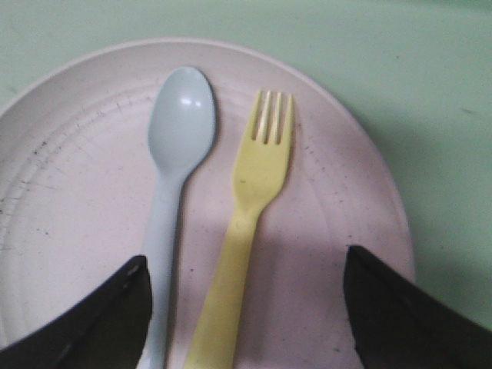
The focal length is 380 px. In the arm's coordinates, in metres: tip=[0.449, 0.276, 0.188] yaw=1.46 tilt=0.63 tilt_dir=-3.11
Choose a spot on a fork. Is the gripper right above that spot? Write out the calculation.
Fork: pixel (257, 177)
Going straight down, the gripper lands at: (266, 278)
Offset right in the image ≈ -0.002 m
Offset up in the image ≈ 0.046 m
Image right, in the arm's axes = (cos(yaw), sin(yaw)) = (cos(1.46), sin(1.46)) = (0.111, 0.994)
Image up, in the arm's axes = (-sin(yaw), cos(yaw)) = (-0.994, 0.111)
Move = offset right × image right + offset up × image up = -0.002 × (0.111, 0.994) + 0.046 × (-0.994, 0.111) = (-0.046, 0.003) m
New position = tip + move = (0.449, 0.276) + (-0.046, 0.003) = (0.403, 0.279) m
Length of the move = √((-0.046)² + 0.003²) = 0.046 m
Lined up (within 0.02 m)? 0.046 ≥ 0.02, so no
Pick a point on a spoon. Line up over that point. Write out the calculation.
Spoon: pixel (177, 131)
Going straight down, the gripper lands at: (266, 278)
Offset right in the image ≈ -0.039 m
Offset up in the image ≈ 0.069 m
Image right, in the arm's axes = (cos(yaw), sin(yaw)) = (cos(1.46), sin(1.46)) = (0.111, 0.994)
Image up, in the arm's axes = (-sin(yaw), cos(yaw)) = (-0.994, 0.111)
Move = offset right × image right + offset up × image up = -0.039 × (0.111, 0.994) + 0.069 × (-0.994, 0.111) = (-0.073, -0.031) m
New position = tip + move = (0.449, 0.276) + (-0.073, -0.031) = (0.376, 0.245) m
Length of the move = √((-0.073)² + (-0.031)²) = 0.079 m
Already lined up (within 0.02 m)? 0.079 ≥ 0.02, so no
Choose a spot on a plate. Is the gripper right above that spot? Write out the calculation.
Plate: pixel (78, 192)
Going straight down, the gripper lands at: (266, 278)
Offset right in the image ≈ -0.089 m
Offset up in the image ≈ 0.042 m
Image right, in the arm's axes = (cos(yaw), sin(yaw)) = (cos(1.46), sin(1.46)) = (0.111, 0.994)
Image up, in the arm's axes = (-sin(yaw), cos(yaw)) = (-0.994, 0.111)
Move = offset right × image right + offset up × image up = -0.089 × (0.111, 0.994) + 0.042 × (-0.994, 0.111) = (-0.052, -0.084) m
New position = tip + move = (0.449, 0.276) + (-0.052, -0.084) = (0.397, 0.192) m
Length of the move = √((-0.052)² + (-0.084)²) = 0.099 m
Lined up (within 0.02 m)? 0.099 ≥ 0.02, so no
